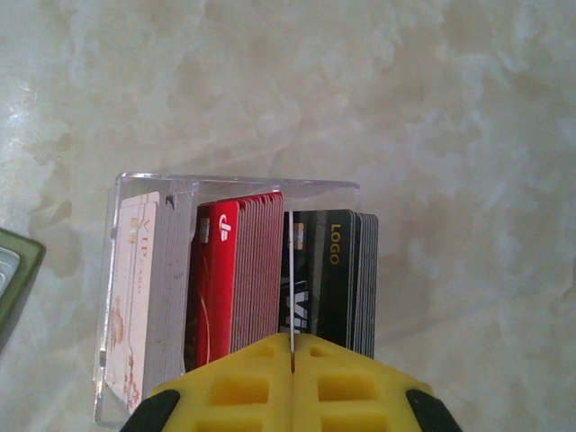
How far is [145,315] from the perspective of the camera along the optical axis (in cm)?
13.7

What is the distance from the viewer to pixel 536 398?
8.47 inches

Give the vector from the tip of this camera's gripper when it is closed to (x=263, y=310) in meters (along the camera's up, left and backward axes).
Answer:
(0.001, 0.010, -0.038)

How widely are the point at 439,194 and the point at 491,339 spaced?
3.70 inches

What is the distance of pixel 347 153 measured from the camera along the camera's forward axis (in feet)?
0.69

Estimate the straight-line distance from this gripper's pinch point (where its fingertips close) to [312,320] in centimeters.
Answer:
4.3

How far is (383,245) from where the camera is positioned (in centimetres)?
20.8

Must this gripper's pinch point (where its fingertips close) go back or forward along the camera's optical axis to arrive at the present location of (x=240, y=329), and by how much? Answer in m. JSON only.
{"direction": "forward", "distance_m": 0.035}

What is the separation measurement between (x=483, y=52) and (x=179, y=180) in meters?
0.21

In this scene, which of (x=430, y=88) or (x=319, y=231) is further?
(x=430, y=88)

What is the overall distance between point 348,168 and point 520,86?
132 millimetres

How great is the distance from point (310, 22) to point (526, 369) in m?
0.25

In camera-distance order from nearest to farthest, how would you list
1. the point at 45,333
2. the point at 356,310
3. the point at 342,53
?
1. the point at 356,310
2. the point at 45,333
3. the point at 342,53

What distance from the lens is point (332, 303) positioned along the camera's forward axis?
0.426ft

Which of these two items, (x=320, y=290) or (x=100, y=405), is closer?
(x=320, y=290)

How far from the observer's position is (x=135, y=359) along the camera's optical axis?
141 millimetres

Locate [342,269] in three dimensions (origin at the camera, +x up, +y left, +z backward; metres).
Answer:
(-0.018, -0.020, -0.128)

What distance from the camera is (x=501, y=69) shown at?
0.23m

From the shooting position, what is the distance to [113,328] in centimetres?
17.8

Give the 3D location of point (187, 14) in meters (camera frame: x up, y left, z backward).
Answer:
(0.118, 0.058, -0.202)

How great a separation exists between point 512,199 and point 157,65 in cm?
23.0

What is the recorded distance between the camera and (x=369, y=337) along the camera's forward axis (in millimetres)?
129

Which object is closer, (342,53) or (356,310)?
(356,310)

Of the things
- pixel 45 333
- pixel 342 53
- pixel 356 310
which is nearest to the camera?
pixel 356 310

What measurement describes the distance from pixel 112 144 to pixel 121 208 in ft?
0.14

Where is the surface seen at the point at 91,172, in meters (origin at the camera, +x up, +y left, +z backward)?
(0.025, 0.105, -0.188)

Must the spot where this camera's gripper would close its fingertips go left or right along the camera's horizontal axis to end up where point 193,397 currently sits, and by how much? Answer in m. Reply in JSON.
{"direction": "left", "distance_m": 0.017}
